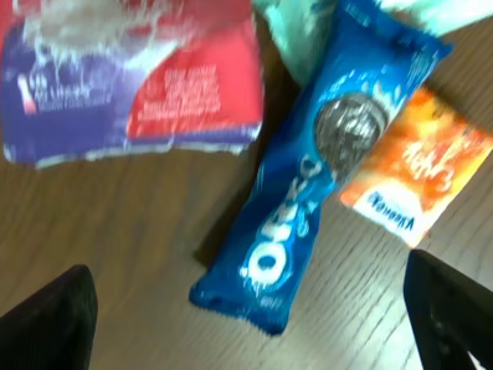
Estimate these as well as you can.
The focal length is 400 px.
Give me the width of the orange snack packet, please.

4.8 centimeters

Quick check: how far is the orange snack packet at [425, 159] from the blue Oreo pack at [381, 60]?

5.8 centimeters

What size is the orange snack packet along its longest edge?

7.1 centimeters

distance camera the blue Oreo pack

19.6 centimeters

